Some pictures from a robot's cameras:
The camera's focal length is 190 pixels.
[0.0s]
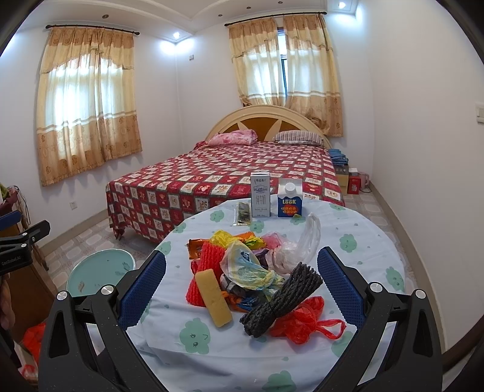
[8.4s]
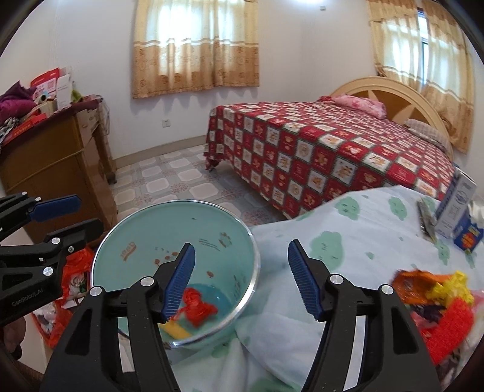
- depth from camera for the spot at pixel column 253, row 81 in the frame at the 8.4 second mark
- 80.4 inches
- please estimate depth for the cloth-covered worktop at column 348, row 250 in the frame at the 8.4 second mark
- 7.6 inches
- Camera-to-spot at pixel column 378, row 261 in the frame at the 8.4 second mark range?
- 6.9 inches
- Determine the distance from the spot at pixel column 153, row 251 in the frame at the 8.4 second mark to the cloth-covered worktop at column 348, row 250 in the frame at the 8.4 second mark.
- 12.5 inches
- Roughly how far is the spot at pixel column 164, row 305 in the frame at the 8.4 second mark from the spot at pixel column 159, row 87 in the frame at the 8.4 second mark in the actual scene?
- 79.9 inches
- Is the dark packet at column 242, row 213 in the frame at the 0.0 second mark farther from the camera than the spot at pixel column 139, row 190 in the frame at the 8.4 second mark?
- nope
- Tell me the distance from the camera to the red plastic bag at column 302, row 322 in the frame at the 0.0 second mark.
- 7.1 inches
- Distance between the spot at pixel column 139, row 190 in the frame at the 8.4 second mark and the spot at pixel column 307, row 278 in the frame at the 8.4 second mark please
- 62.4 inches
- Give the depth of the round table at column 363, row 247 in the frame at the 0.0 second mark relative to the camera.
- 14.0 inches
